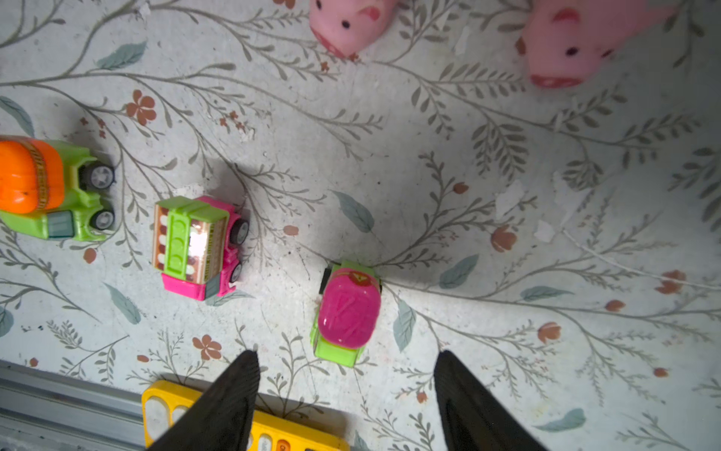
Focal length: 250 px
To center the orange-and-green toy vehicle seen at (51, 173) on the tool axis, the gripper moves 13 centimeters left and 6 centimeters up.
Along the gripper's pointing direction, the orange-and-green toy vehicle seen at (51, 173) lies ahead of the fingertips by 5 centimeters.
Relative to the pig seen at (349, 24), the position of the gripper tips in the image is lower.
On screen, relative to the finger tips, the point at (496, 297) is higher.
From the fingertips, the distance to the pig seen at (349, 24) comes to 12 centimeters.
